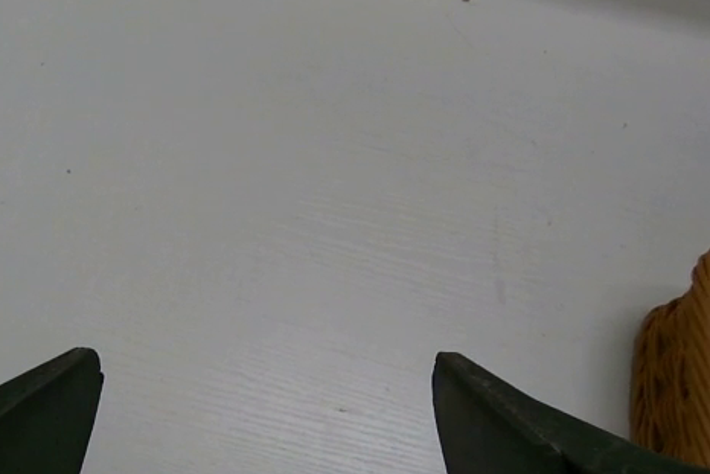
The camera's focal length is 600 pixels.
Determine if the end effector, advanced 4 centimetres along its pointing direction, would still be short of the spot @ (x=701, y=352). Write 1 for yes and 0 for no. 1
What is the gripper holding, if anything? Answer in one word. nothing
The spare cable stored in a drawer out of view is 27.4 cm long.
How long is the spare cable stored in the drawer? The spare cable is 27.4 cm long.
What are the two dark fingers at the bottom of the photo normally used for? gripping objects
Operator question: is the spot @ (x=701, y=352) on the right of the gripper? Write 1 for yes and 0 for no. 1
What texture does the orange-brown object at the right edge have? woven, rope-like strands
